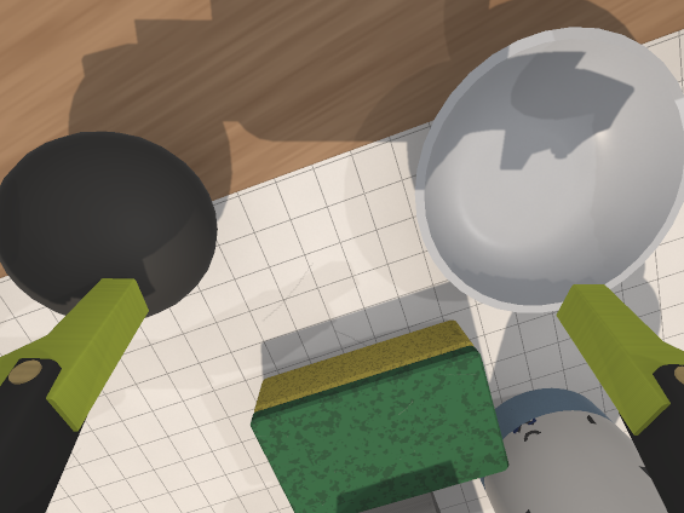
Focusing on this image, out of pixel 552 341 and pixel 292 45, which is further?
pixel 552 341

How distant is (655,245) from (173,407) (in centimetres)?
20.2

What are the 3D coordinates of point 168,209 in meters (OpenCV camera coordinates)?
(-0.045, -0.012, 0.094)

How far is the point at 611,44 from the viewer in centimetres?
10.7

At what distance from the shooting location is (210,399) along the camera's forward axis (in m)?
0.163

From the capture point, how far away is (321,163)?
5.31 inches

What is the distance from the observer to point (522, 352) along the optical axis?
0.161 metres

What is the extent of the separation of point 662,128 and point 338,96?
4.24 inches

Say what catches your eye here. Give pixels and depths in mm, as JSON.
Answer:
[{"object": "ball", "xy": [103, 220], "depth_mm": 85}, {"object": "bowl", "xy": [553, 168], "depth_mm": 134}, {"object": "sponge", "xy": [380, 424], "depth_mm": 136}]

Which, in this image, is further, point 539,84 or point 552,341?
point 552,341

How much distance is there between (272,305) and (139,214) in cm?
7.2

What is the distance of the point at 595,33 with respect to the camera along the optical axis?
0.106 meters

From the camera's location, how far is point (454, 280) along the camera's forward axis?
0.127 meters

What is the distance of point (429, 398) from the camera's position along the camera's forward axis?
13.3 cm

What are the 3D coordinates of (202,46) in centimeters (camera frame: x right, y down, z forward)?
(-4.7, -7.1, 12.3)

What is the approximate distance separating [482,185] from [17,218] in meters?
0.139

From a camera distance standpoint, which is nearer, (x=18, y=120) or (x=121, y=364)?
(x=18, y=120)

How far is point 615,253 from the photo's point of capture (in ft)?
0.432
